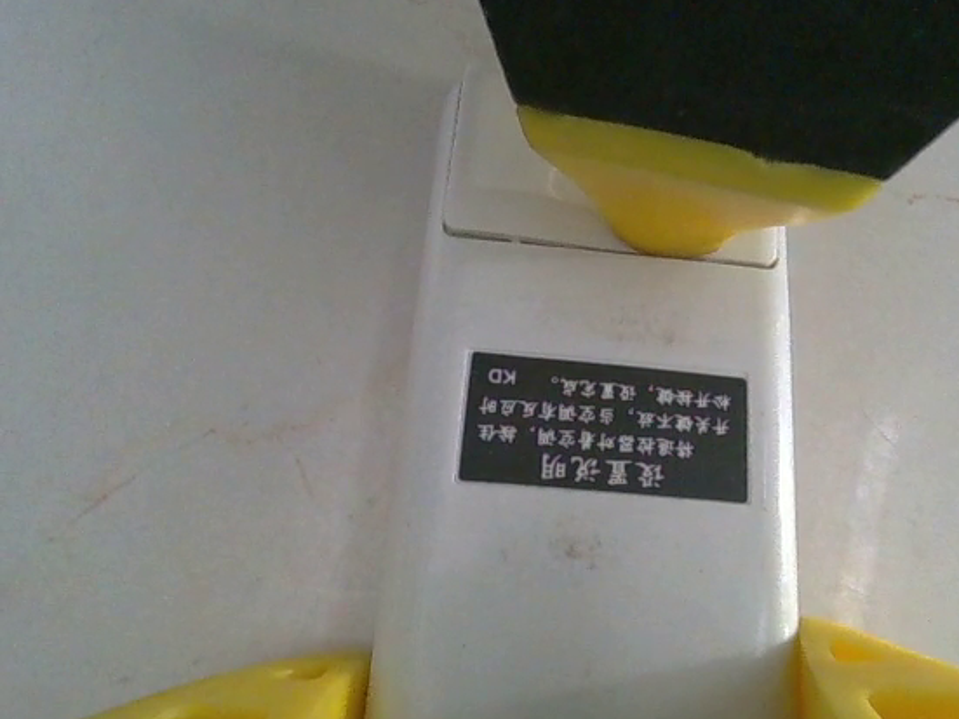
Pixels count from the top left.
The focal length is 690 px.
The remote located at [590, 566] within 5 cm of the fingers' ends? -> Yes
